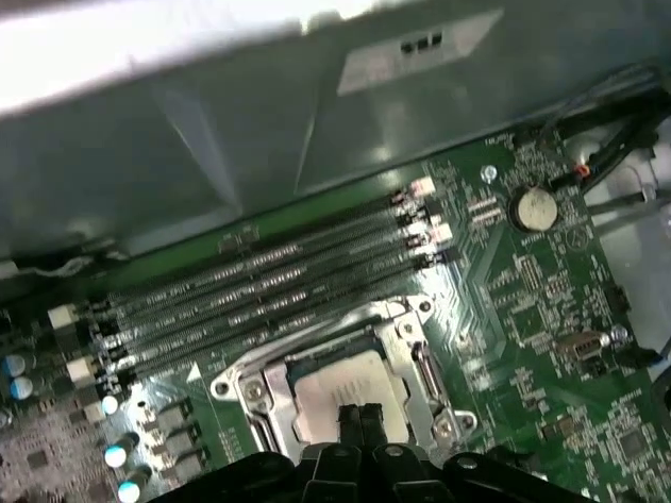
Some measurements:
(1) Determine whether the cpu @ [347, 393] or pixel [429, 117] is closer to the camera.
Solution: Pixel [429, 117] is in front.
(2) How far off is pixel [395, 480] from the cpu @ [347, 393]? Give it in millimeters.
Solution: roughly 85 mm
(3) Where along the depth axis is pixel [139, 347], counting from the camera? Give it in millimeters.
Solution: Depth: 171 mm.
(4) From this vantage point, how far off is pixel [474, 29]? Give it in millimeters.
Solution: 79 mm.
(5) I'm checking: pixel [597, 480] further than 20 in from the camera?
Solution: Nope
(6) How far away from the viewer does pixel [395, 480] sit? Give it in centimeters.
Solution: Somewhere near 9.2 cm.
